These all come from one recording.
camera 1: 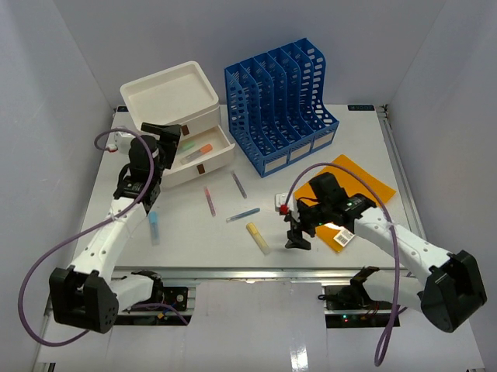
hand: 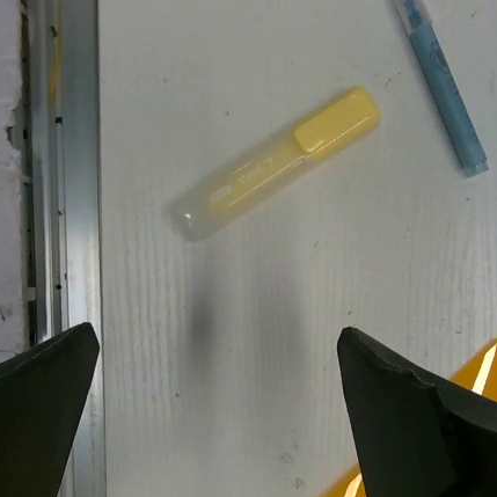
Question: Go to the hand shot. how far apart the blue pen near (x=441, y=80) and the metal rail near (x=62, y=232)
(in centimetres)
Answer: 21.8cm.

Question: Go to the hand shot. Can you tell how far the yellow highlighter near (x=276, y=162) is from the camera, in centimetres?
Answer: 23.0cm.

